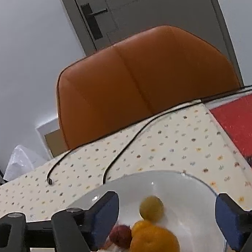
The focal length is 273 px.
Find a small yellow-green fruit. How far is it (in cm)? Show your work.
Position in the image: (151, 207)
Endpoints: (143, 200), (161, 219)
Size in the image = √((161 − 143)² + (219 − 200)²) = 26 px
Real size ≈ 2.7 cm
Depth = focal length × real size ÷ size in the image = 273 × 2.7 ÷ 26 = 28.4 cm
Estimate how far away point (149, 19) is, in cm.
152.1
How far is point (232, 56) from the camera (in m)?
1.675
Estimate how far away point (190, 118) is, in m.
0.471
